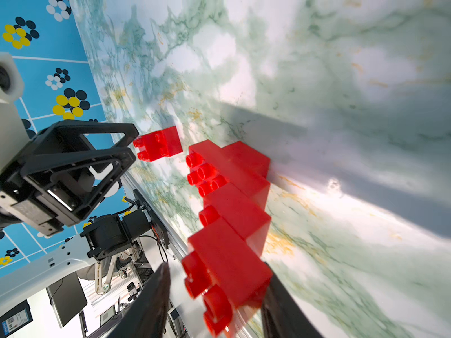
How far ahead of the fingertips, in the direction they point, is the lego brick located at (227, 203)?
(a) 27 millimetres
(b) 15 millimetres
(b) 15 millimetres
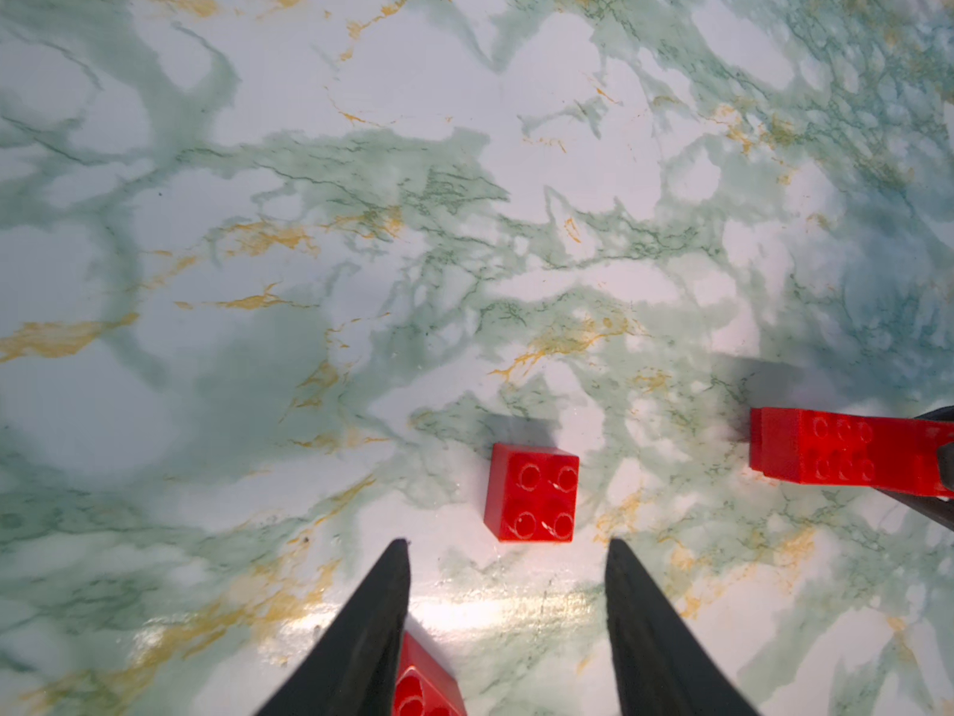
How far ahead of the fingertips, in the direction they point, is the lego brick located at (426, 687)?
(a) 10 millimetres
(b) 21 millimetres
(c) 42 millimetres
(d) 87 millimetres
(a) 10 millimetres
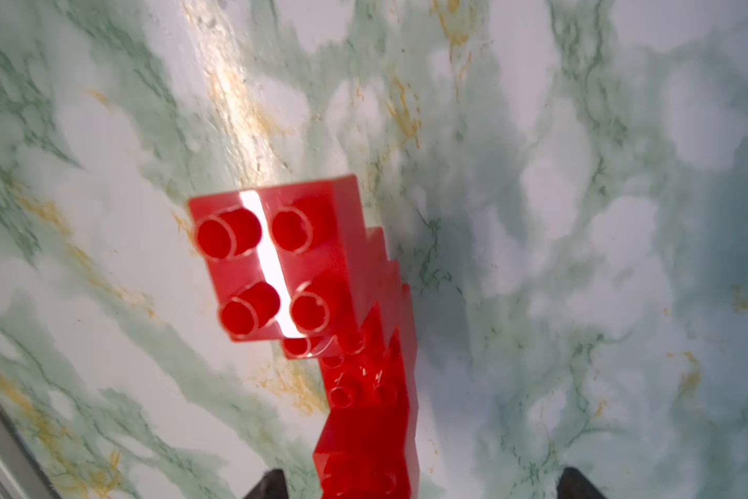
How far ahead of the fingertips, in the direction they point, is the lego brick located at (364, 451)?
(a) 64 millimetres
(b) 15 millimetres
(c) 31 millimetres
(b) 15 millimetres
